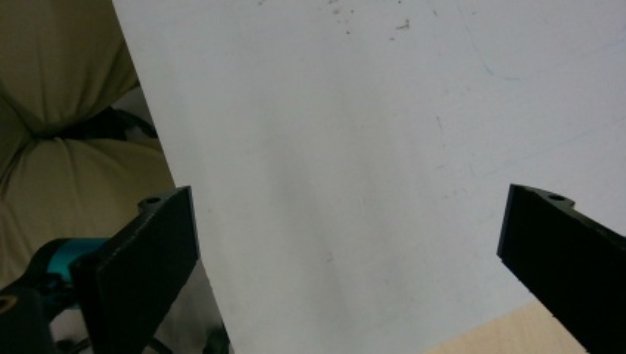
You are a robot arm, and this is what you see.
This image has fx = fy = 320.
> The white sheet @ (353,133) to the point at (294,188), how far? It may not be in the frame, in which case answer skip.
About 71 millimeters
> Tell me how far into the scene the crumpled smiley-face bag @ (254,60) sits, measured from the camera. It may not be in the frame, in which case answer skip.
skip
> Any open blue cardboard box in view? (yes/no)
No
